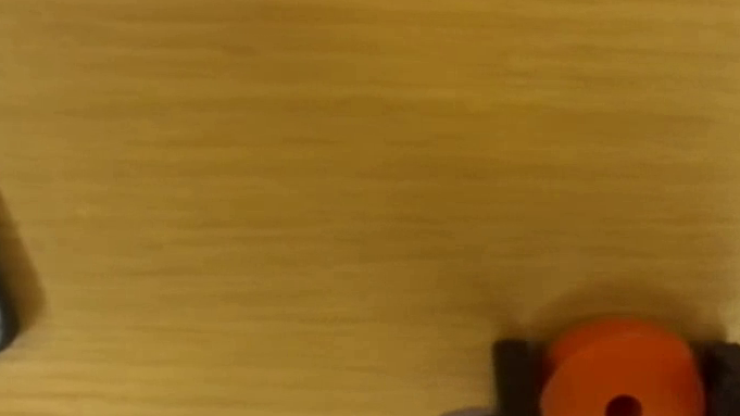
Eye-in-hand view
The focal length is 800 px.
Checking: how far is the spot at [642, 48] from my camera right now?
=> approximately 14.7 cm
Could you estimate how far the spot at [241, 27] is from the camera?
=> approximately 15.2 cm
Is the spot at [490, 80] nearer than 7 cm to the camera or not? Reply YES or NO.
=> NO
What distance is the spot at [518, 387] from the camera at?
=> approximately 13.9 cm
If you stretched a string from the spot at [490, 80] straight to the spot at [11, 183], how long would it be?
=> approximately 9.3 cm
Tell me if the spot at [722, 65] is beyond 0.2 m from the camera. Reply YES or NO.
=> NO
